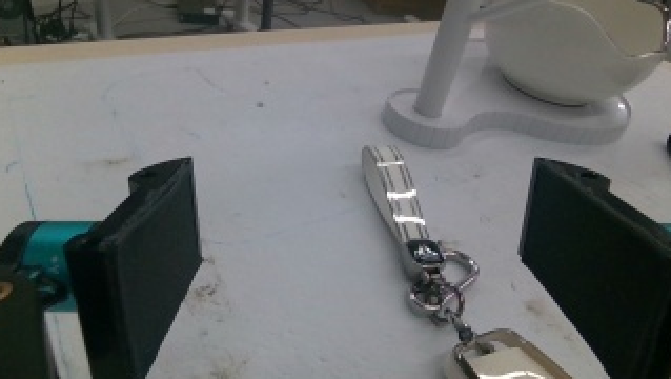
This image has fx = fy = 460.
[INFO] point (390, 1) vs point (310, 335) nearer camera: point (310, 335)
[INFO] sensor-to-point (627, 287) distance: 75mm
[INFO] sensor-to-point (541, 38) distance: 329mm
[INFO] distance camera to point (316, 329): 183mm
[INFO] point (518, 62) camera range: 352mm
